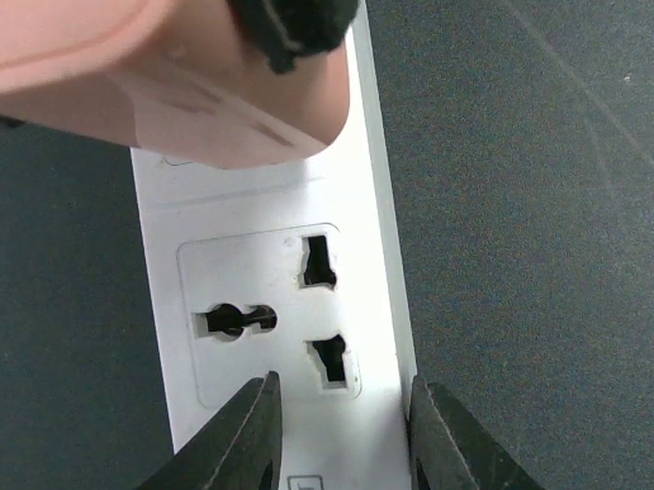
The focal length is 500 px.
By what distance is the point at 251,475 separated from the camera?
0.259ft

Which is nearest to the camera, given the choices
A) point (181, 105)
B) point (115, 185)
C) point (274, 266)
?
point (181, 105)

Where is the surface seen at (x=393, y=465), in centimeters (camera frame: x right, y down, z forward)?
(1.2, 4.1, 9.4)

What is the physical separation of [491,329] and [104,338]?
0.343ft

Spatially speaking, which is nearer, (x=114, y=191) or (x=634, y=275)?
(x=634, y=275)

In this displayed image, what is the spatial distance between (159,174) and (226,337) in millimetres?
34

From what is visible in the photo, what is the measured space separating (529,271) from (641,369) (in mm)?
34

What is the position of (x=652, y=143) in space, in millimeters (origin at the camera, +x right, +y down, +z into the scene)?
(74, -23, 110)

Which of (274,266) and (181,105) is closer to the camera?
(181,105)

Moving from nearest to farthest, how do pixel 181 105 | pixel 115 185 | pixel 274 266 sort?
pixel 181 105
pixel 274 266
pixel 115 185

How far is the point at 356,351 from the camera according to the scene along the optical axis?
0.310 ft

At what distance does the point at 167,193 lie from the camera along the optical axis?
0.10 metres

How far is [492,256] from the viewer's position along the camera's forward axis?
0.12 meters

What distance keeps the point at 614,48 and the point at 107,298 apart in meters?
0.14

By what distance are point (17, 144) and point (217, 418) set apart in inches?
4.46

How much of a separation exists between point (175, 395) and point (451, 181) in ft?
0.26

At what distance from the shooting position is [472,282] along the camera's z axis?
0.12 meters

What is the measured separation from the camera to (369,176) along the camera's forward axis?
91mm

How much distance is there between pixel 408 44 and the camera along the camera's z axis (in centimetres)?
12.0

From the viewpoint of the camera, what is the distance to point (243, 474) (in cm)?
7.5

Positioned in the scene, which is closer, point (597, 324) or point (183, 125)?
point (183, 125)

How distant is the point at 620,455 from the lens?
115mm

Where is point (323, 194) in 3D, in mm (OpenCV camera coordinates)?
(-1, -9, 92)
